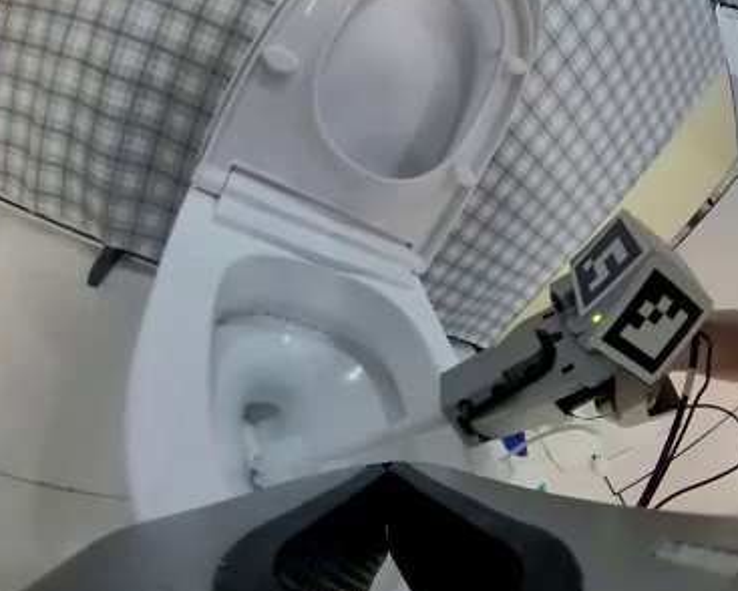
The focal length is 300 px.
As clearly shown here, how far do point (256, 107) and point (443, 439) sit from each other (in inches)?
17.15

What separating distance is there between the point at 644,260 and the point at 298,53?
1.240 ft

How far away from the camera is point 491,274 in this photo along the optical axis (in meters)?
1.06

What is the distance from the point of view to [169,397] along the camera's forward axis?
0.534 feet

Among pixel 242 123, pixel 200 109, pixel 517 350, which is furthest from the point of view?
pixel 200 109

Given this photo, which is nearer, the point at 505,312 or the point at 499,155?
the point at 499,155

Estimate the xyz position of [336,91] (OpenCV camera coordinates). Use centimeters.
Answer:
(-4.5, -28.2, 37.5)

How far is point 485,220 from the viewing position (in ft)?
2.91

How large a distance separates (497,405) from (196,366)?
0.738 feet

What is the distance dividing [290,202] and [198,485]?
342 mm

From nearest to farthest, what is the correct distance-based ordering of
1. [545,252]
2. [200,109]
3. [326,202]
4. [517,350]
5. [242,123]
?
[517,350]
[242,123]
[326,202]
[200,109]
[545,252]

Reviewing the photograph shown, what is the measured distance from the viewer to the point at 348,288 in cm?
42.4

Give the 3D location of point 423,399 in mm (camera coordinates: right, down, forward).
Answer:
(67, 128, 359)

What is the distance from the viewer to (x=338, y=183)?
0.40 m

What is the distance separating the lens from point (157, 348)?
18.1 centimetres

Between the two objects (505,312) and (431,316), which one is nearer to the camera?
(431,316)

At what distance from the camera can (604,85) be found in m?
0.65

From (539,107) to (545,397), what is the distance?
31.91 inches

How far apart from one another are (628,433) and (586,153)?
1043mm

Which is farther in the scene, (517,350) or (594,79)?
(594,79)

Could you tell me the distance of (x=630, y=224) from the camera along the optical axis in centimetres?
15.8

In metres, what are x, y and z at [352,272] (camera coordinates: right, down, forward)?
(-0.022, -0.032, 0.421)

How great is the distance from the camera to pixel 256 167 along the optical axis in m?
0.36
